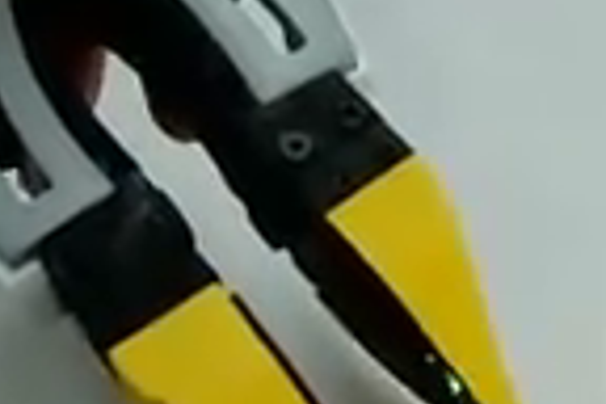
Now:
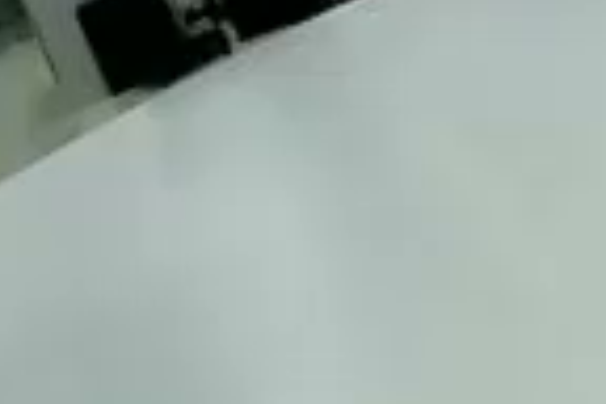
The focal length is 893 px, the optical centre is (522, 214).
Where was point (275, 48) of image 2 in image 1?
out of view
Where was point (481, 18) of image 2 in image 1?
out of view
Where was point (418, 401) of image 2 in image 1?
hidden
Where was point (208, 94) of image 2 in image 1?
out of view
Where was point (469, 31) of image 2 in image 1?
out of view
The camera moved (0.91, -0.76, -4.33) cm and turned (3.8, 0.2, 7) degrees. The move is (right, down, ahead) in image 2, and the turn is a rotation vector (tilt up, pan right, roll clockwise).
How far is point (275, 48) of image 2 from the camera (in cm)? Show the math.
Same point in image 1: out of view, so can't triangulate
Estimated depth ~ 62.4 cm
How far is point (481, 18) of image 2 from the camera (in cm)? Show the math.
Same point in image 1: out of view, so can't triangulate
Estimated depth ~ 53.8 cm
